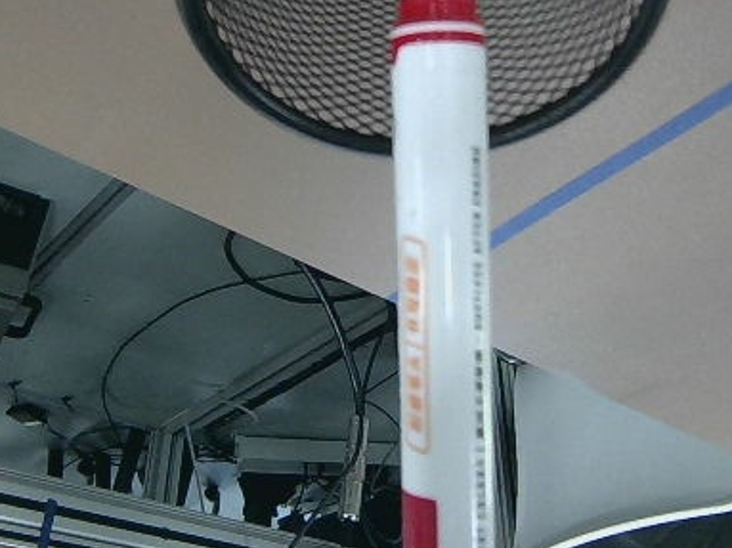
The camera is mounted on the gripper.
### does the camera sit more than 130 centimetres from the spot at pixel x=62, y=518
no

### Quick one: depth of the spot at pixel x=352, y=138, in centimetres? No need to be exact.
Maybe 20 centimetres.

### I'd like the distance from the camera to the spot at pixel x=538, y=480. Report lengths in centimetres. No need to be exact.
It's 120 centimetres away.

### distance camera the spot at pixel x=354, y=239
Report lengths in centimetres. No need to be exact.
40 centimetres or so.

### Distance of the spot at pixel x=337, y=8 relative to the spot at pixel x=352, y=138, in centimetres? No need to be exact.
Roughly 4 centimetres.

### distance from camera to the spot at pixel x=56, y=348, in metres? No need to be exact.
Looks like 2.09 metres.

